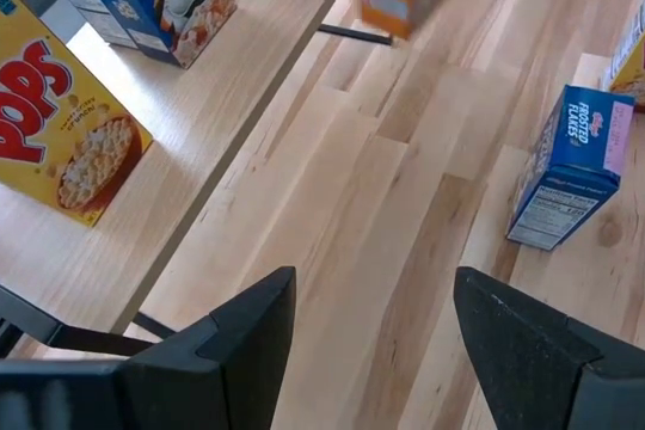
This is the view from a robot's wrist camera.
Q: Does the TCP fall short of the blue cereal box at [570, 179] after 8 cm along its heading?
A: Yes.
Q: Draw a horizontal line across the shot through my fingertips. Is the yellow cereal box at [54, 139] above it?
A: Yes.
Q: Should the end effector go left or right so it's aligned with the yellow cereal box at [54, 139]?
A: left
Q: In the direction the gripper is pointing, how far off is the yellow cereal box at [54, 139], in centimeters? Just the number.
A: 10.6
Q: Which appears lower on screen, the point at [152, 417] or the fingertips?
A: The point at [152, 417].
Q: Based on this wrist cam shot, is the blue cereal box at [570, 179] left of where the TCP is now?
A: No.
